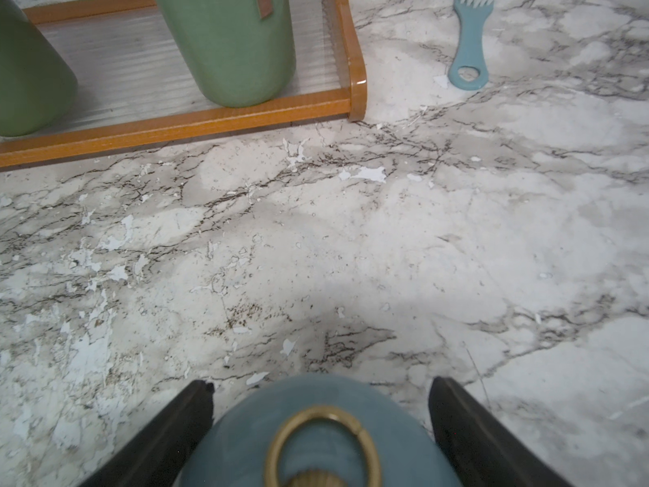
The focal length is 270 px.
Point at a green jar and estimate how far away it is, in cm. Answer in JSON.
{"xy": [235, 46], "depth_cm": 15.9}
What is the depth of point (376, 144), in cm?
20.1
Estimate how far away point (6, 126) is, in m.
0.191
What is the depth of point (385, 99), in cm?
21.7
